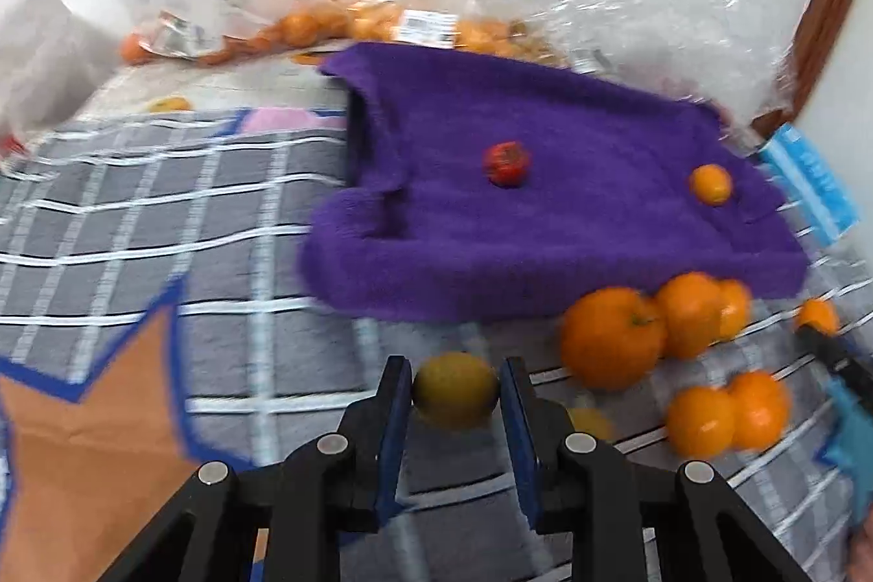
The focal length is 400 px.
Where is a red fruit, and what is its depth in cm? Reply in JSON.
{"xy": [505, 163], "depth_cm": 21.2}
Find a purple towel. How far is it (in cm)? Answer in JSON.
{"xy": [412, 190], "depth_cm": 20.2}
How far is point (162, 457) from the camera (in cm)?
9.8
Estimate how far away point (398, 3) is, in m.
0.33
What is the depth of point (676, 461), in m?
0.14
